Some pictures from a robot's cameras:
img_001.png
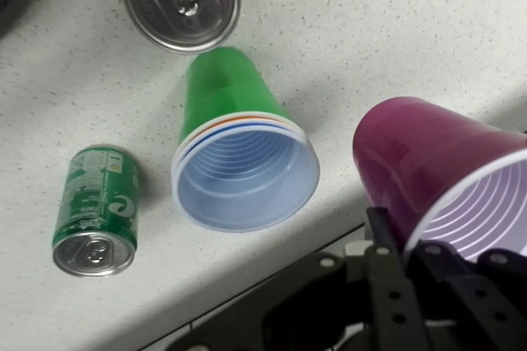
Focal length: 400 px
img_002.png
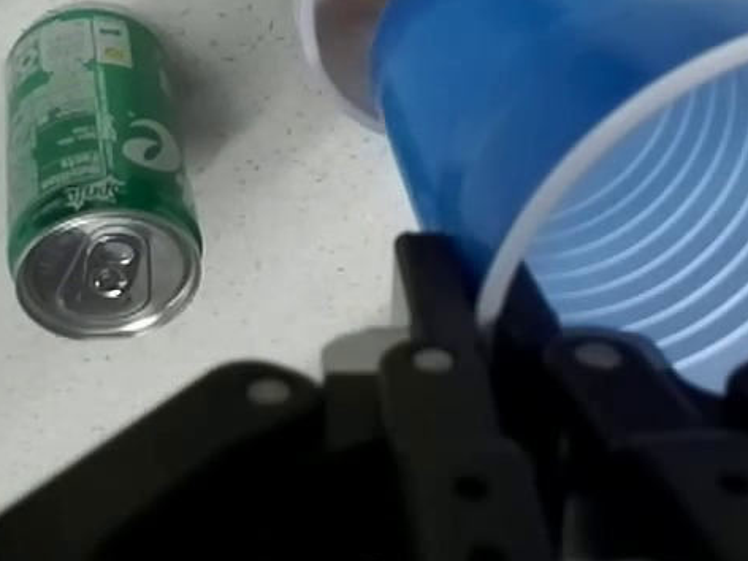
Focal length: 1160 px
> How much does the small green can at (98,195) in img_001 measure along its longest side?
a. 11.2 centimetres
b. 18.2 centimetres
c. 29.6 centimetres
a. 11.2 centimetres
